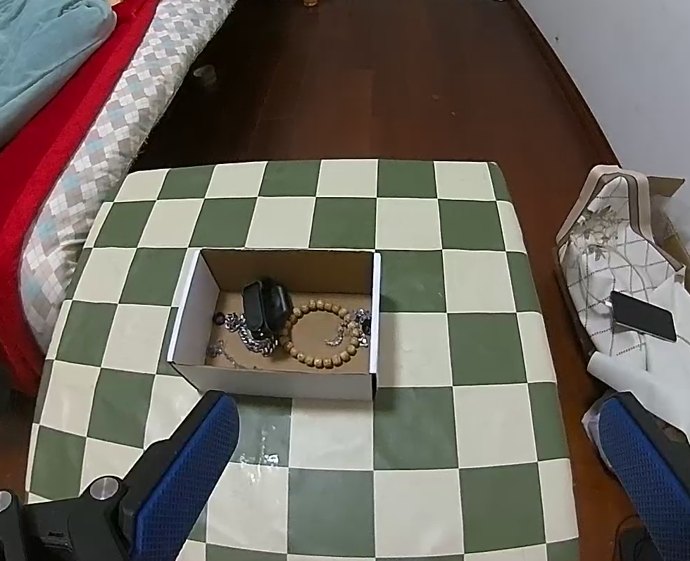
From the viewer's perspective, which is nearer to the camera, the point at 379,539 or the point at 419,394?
the point at 379,539

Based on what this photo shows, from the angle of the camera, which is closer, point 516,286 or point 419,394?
point 419,394

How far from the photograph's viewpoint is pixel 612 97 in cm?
107.9

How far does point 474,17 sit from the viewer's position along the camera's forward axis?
5.963 feet

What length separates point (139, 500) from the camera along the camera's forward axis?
2.79 inches

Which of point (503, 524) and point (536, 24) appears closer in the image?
point (503, 524)

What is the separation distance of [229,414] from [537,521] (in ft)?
1.119

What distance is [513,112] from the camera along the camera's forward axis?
1.355m

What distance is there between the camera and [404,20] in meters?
1.777

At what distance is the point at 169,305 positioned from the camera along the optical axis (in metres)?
0.468

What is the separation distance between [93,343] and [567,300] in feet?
2.821

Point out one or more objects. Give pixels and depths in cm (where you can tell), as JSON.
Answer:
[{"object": "black smartwatch", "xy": [263, 310], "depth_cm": 40.1}, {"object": "green-and-white checkered table", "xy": [422, 426], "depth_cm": 38.1}, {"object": "bed", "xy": [91, 74], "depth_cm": 70.5}, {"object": "phone", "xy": [643, 317], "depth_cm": 67.0}, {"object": "wooden bead bracelet", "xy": [327, 335]}, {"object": "open white cardboard box", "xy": [189, 310], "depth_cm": 39.3}]

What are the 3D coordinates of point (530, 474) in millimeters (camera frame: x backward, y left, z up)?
(-345, -164, -182)

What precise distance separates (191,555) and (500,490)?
0.291m

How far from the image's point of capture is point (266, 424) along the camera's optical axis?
0.391 metres

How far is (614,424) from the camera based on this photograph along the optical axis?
0.091 meters

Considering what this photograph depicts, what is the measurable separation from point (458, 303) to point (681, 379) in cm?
48.4

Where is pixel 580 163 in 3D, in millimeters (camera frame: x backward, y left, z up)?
(-1212, -746, 380)
